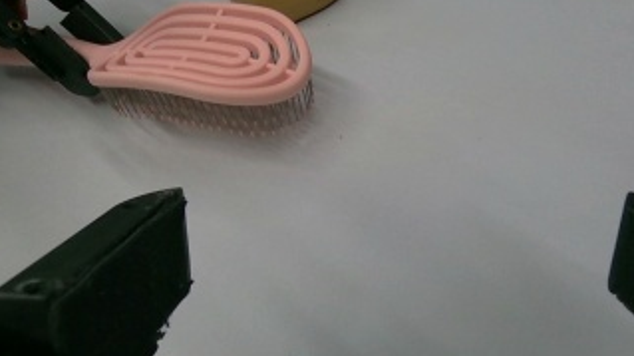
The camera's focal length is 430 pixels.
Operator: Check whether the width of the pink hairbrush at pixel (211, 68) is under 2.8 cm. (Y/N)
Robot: N.
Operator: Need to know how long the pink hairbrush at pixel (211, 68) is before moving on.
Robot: 11.9 cm.
